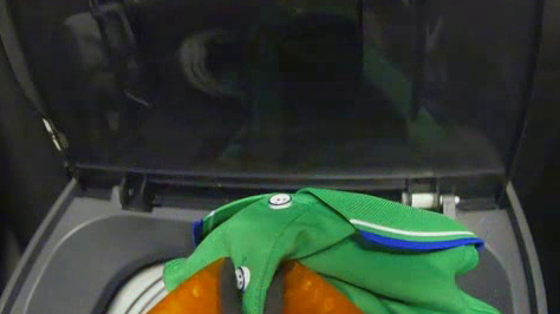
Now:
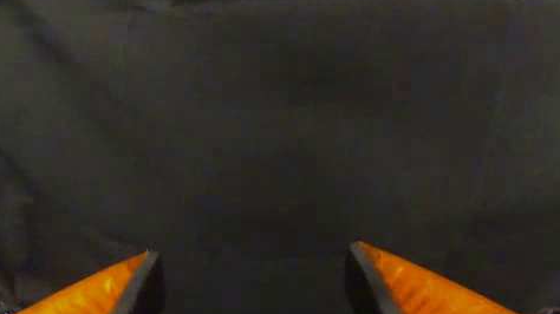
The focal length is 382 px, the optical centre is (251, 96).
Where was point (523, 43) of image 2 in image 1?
out of view
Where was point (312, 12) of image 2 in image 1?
out of view
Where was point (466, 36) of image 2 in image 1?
out of view
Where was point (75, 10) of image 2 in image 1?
out of view
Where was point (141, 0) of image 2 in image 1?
out of view
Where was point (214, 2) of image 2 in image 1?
out of view
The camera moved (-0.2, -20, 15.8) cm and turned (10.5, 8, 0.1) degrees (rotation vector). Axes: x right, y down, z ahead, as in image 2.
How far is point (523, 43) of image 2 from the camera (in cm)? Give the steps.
Same point in image 1: out of view, so can't triangulate
Estimated depth: about 31.0 cm
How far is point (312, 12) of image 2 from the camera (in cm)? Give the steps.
Same point in image 1: out of view, so can't triangulate
Estimated depth: about 32.7 cm
